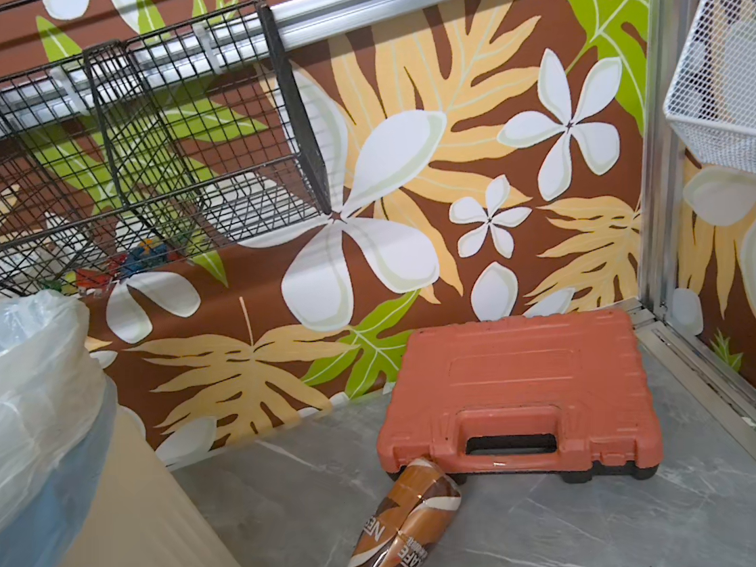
Comparing the red-brown tool case and the brown bottle, the more distant object is the red-brown tool case.
The overall length of the red-brown tool case works out to 25.7 cm.
